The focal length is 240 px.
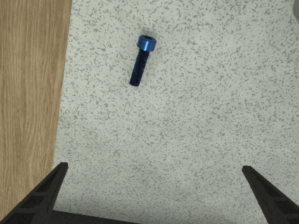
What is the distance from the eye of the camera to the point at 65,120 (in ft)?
1.29

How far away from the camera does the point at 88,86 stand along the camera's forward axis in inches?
14.22

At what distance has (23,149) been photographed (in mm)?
1324

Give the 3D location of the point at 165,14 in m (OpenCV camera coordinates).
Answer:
(0.021, -0.130, 0.308)

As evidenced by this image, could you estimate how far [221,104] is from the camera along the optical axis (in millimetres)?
392

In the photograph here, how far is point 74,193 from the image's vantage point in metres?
0.49

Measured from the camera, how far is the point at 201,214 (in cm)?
54.8

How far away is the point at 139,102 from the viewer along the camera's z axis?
15.02 inches

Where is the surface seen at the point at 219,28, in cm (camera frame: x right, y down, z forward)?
(9.5, -11.4, 32.4)

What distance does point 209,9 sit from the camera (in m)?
0.31

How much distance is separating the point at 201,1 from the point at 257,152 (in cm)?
29.3

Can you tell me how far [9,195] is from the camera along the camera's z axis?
1.52 meters

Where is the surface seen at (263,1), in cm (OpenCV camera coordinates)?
(14.7, -14.4, 30.7)
